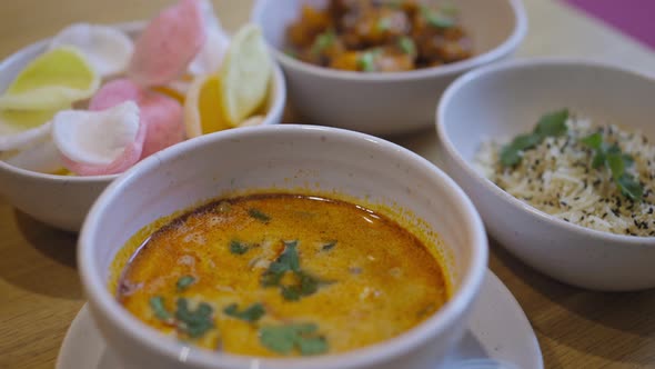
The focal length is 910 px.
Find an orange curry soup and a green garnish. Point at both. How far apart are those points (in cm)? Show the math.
Orange curry soup: at (282, 277), depth ~ 33.5 cm
Green garnish: at (293, 339), depth ~ 30.8 cm
Gap in the image plane ~ 1.9 cm
Depth gap = 33.5 - 30.8 = 2.7 cm
Total distance = sqrt(gap in the image plane**2 + depth gap**2) = sqrt(1.9**2 + 2.7**2) = 3.3 cm
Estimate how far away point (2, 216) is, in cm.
43.4
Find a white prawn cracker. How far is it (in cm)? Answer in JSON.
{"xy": [96, 133], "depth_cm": 40.3}
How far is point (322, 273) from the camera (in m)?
0.337
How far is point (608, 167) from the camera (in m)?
0.435
